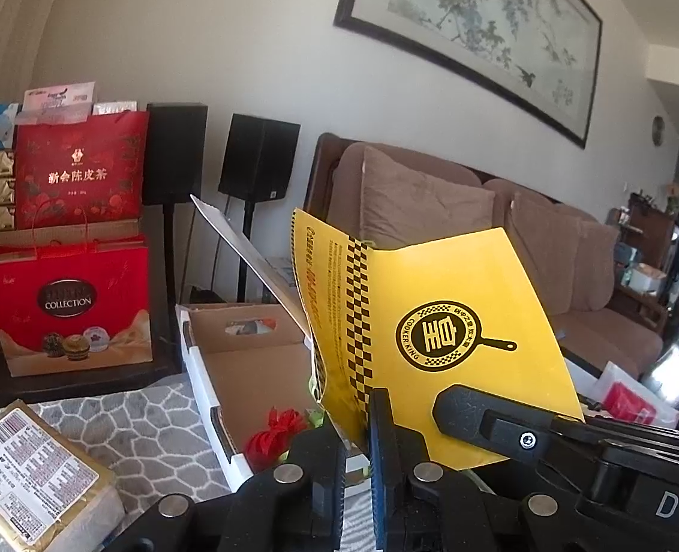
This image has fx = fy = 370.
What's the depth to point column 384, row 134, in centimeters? That's 126.0cm.
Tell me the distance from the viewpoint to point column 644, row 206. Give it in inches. Around 89.1in.
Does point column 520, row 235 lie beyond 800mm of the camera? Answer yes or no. Yes.
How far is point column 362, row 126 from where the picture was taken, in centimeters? Its depth is about 121.3cm.
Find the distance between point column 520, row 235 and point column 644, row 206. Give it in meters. Somewhere around 2.046m.
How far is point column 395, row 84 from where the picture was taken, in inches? Somewhere near 47.4in.
